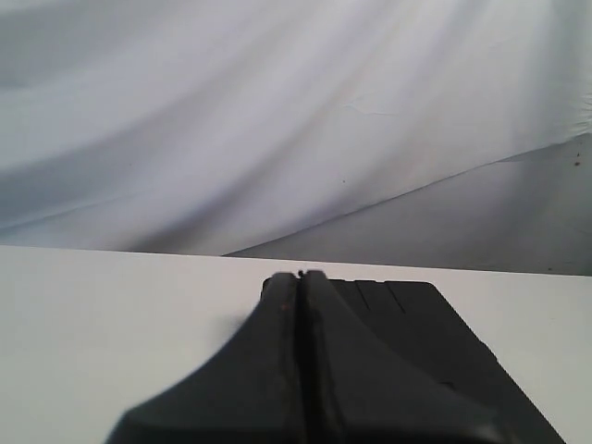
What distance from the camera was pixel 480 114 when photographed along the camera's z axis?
37.94 inches

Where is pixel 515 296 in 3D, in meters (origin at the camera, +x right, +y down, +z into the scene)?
(0.324, 0.139, 0.673)

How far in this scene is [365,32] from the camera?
34.11 inches

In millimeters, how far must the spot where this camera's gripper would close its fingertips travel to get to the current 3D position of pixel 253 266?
574

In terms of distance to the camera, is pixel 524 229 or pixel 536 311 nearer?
pixel 536 311

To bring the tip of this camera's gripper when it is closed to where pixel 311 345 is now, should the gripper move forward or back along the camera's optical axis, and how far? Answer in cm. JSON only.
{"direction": "back", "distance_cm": 2.9}

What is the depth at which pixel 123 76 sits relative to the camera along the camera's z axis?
2.674 feet

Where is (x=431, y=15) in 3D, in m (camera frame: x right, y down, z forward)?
(0.262, -0.356, 0.878)

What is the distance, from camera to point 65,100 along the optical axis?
810mm

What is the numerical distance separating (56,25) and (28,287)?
1.504 ft

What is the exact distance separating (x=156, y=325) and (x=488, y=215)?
0.808 m

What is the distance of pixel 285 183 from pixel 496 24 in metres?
0.521

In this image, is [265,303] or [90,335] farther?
[90,335]

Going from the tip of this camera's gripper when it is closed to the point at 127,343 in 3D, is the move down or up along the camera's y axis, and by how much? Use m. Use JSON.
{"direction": "down", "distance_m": 0.120}

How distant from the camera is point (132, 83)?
82.0 centimetres

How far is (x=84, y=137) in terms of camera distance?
0.829 metres

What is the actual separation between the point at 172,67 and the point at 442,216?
0.653 meters

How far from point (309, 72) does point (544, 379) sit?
2.050ft

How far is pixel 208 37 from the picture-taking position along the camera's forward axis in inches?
32.40

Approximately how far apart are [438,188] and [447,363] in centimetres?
64.0

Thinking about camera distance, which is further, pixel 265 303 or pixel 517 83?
pixel 517 83

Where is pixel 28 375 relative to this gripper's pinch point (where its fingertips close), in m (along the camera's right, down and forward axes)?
(-0.252, 0.132, 0.314)

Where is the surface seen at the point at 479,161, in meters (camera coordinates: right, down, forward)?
(0.404, -0.088, 0.999)

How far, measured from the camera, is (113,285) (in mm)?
603

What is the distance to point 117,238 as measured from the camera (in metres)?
0.896

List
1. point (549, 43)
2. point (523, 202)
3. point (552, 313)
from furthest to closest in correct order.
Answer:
point (523, 202), point (549, 43), point (552, 313)

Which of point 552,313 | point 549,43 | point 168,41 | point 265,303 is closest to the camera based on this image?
point 265,303
